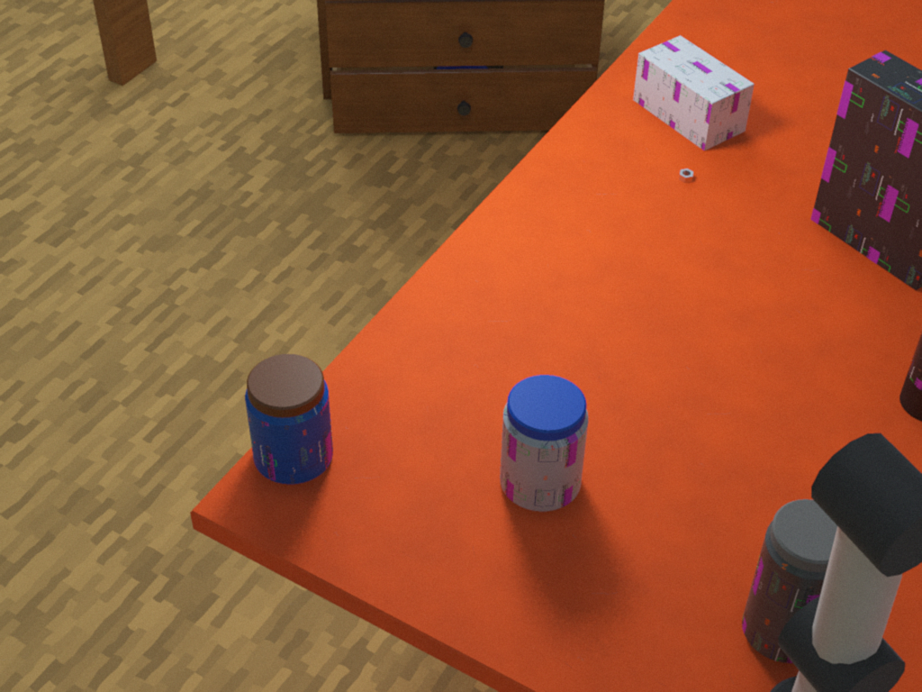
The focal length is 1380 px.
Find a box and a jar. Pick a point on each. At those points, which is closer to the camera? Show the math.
Box: at (692, 92), depth ≈ 171.9 cm
Jar: at (543, 442), depth ≈ 126.5 cm
Compare the depths: 126.5 < 171.9
Answer: jar
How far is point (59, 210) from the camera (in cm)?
260.9
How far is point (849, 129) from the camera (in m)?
1.542
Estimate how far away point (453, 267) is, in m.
1.586
